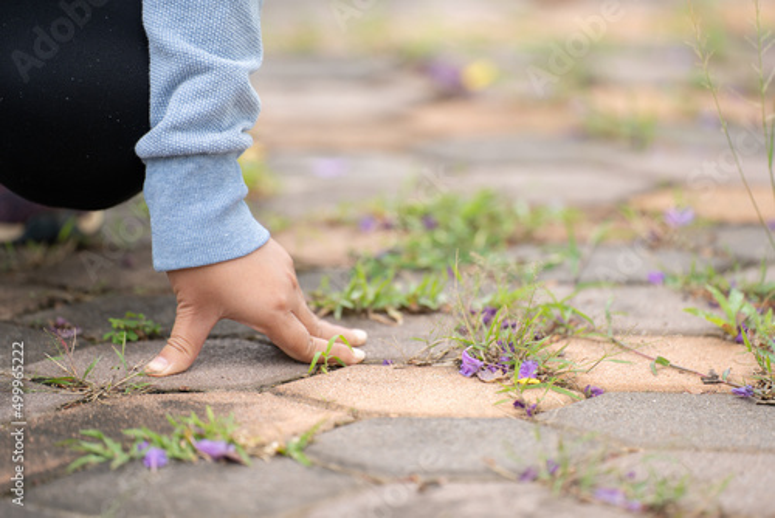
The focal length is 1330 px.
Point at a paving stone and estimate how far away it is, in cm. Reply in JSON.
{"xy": [414, 393], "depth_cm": 79.6}
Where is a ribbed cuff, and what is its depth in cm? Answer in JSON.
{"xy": [199, 211], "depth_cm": 79.5}
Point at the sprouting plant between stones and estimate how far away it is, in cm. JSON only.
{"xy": [163, 445], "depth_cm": 71.3}
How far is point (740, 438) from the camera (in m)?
0.743
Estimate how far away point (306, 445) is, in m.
0.723
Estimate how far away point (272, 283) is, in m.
0.810
